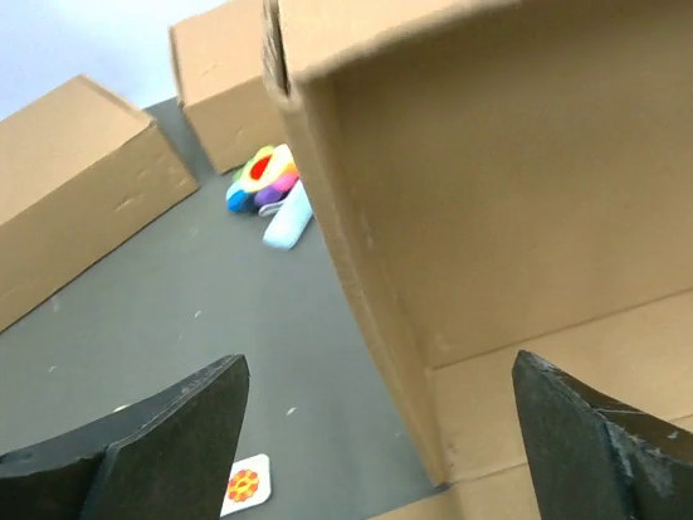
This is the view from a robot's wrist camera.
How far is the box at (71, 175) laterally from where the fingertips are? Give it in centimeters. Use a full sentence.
I need to move sideways to line up with the box at (71, 175), and the move is 22.1 centimeters left.
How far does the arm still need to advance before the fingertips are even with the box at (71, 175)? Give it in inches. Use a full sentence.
Along the gripper's pointing direction, the box at (71, 175) lies ahead of the fingertips by 8.3 inches.
